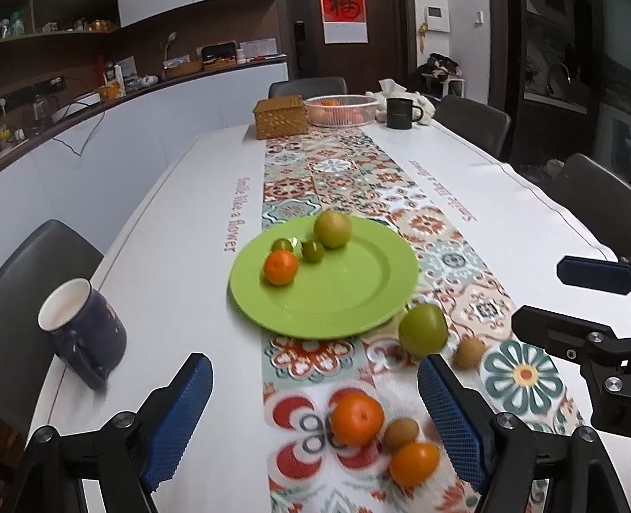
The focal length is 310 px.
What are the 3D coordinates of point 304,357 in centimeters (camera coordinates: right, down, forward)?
(-1.1, 9.5, 28.3)

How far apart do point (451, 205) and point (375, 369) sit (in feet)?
1.138

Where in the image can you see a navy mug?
(82, 323)

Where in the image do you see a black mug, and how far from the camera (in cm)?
(401, 112), 86.2 cm

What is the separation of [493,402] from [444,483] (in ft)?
0.286

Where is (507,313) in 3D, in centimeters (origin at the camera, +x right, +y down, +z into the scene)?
(21.6, 6.0, 29.8)

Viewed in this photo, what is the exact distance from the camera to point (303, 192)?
0.563m

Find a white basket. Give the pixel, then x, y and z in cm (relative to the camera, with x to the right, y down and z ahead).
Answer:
[342,110], at (8.3, -45.8, 90.2)

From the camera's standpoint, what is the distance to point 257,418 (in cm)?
23.5

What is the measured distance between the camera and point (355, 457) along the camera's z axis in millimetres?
201

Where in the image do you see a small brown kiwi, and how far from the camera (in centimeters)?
[401, 432], 19.5 centimeters

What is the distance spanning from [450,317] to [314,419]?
17.6cm

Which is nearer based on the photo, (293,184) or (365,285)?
(365,285)

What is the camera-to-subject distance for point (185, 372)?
97 mm

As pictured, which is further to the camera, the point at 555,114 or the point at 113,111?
the point at 555,114

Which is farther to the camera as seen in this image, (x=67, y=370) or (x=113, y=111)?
(x=113, y=111)

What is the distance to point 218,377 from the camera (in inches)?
10.65

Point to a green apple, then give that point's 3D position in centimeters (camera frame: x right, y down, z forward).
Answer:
(422, 328), at (9.0, 5.9, 24.6)

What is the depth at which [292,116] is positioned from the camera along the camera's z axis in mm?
865

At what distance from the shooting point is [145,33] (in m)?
1.517

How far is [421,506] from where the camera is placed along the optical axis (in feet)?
0.530

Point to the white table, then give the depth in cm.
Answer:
(176, 254), 44.2 cm

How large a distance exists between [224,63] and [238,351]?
1.966 m
